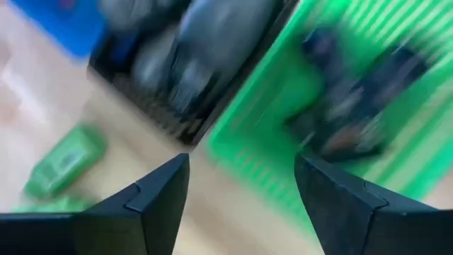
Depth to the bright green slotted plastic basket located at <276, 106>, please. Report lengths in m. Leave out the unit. 0.194
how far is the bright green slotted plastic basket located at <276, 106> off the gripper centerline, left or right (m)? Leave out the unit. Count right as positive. +0.032
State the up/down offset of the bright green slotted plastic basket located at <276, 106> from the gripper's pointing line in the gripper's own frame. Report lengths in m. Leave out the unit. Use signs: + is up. +0.003
